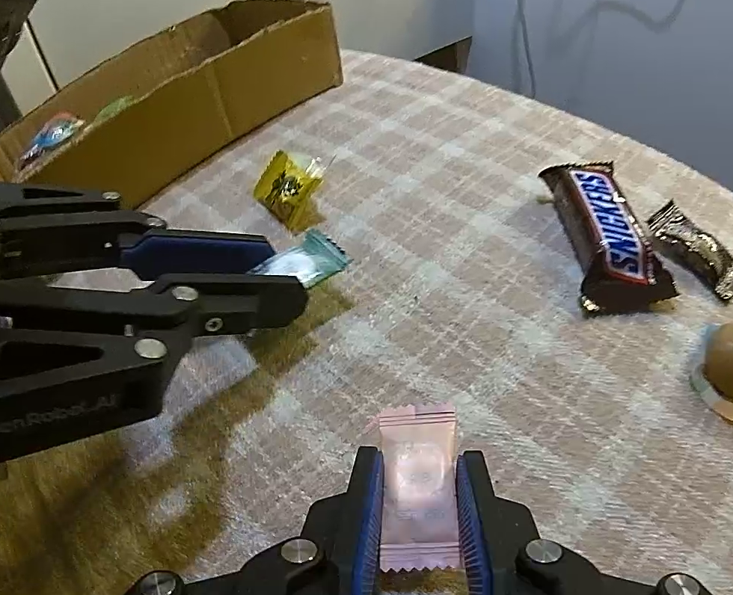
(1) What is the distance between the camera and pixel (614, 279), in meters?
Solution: Estimated at 0.158 m.
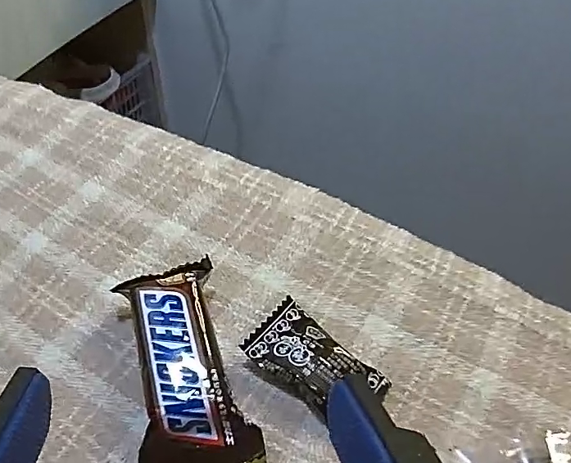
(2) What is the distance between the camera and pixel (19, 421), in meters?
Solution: Estimated at 0.083 m.
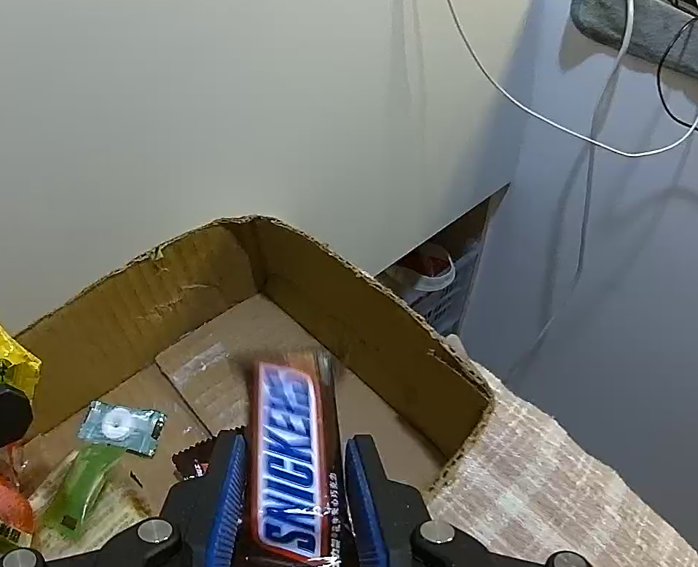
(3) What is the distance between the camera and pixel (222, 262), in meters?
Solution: Estimated at 0.244 m.
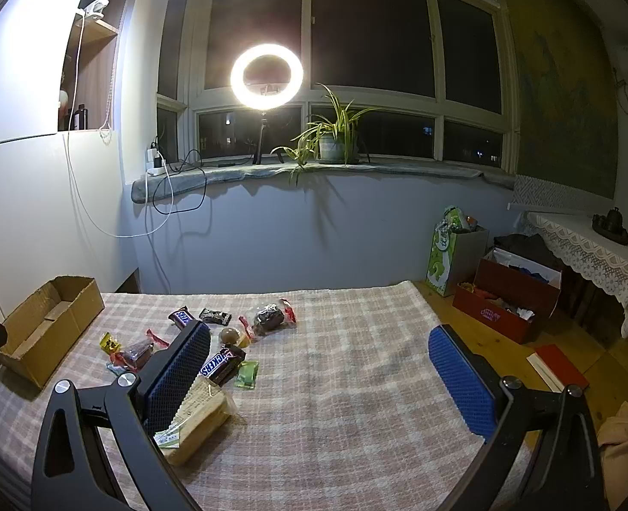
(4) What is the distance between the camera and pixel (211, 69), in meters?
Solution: Estimated at 1.217 m.
